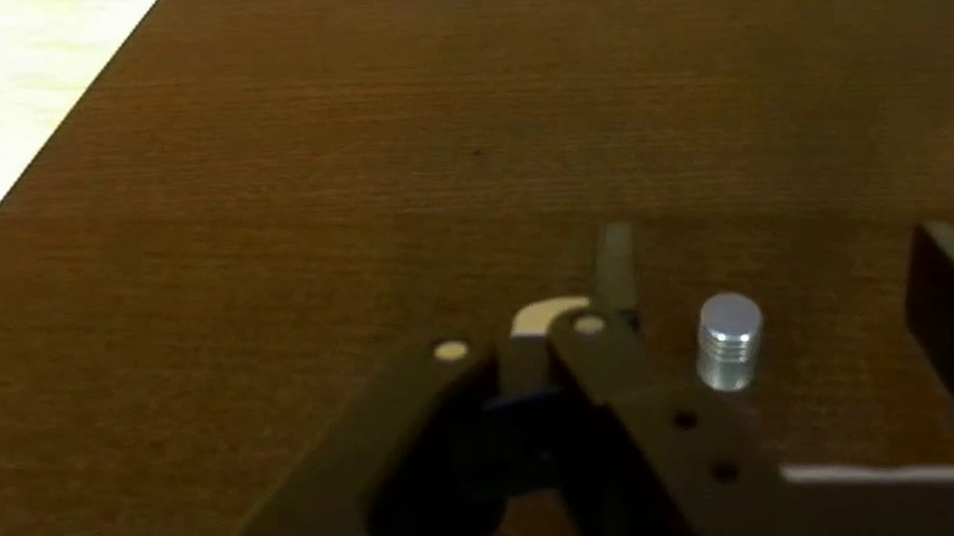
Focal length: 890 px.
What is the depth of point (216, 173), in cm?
22.4
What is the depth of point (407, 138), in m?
0.233
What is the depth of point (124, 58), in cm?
26.3
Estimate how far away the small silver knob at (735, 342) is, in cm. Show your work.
True span ~ 1.1 cm
Endpoints: (697, 339), (759, 345)
Span in pixels = sqrt((759 - 697)**2 + (345 - 339)**2) = 62 px
Distance from the camera = focal length * true span / span in pixels = 890 * 1.1 / 62 = 15.8 cm
